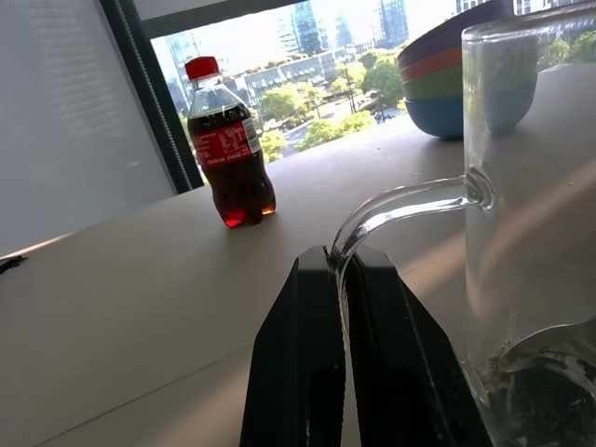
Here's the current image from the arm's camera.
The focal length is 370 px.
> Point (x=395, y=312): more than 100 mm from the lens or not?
no
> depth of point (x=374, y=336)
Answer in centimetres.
6.3 cm
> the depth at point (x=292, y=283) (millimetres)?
76 mm
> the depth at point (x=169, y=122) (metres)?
0.719 m
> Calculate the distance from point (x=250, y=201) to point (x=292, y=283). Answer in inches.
11.1 in
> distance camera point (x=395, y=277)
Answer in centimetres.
7.6 cm
